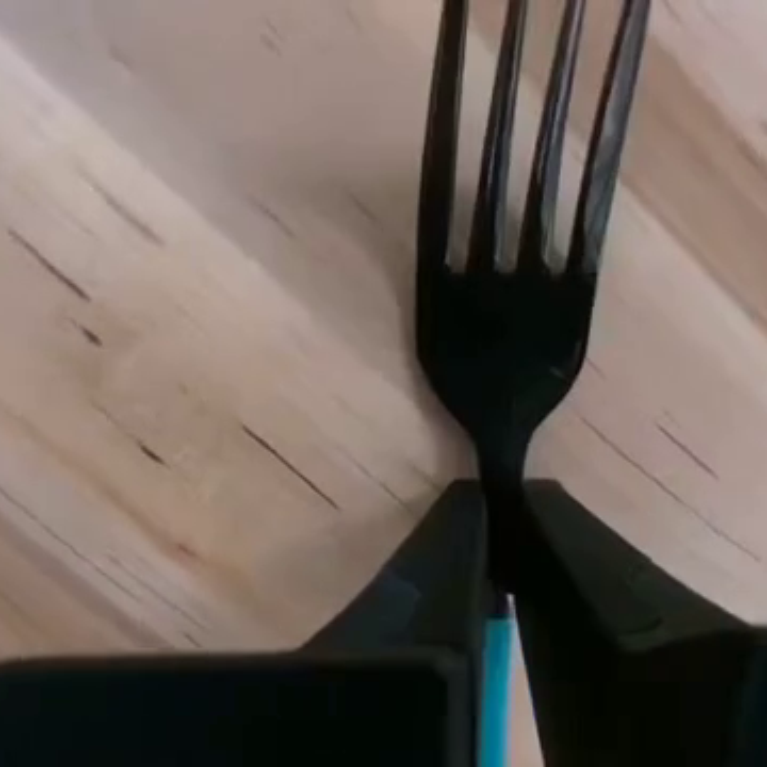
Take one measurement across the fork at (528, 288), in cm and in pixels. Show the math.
True span: about 2.1 cm
Opposite edges: (419, 270), (593, 299)
Span in the image = sqrt((593 - 419)^2 + (299 - 270)^2) = 176 px
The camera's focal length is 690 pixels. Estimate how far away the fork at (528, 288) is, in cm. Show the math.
Depth = focal length * true span / span in the image = 690 * 2.1 / 176 = 8.2 cm
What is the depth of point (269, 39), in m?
0.069
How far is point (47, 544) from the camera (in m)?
0.086
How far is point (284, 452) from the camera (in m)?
0.082
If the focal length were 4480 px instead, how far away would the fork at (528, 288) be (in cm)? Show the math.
Depth = focal length * true span / span in the image = 4480 * 2.1 / 176 = 53.5 cm
